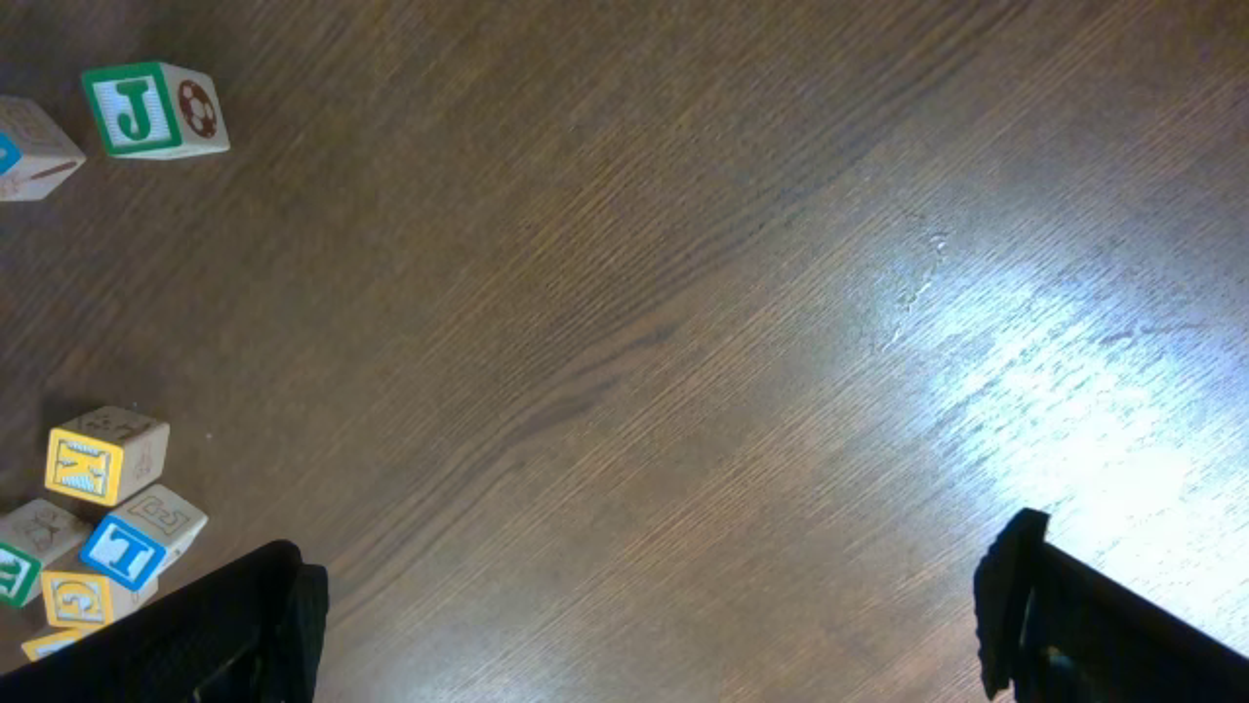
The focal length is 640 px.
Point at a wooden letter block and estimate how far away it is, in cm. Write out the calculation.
Location: (41, 157)
Opposite edges: (42, 112), (42, 198)
Span in the image = 198 − 112 = 86 px
True span ≈ 3.5 cm
Depth = focal length × true span / span in the image = 640 × 3.5 / 86 = 26.0 cm
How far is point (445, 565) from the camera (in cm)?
32.0
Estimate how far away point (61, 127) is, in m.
0.264
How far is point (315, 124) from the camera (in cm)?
26.5
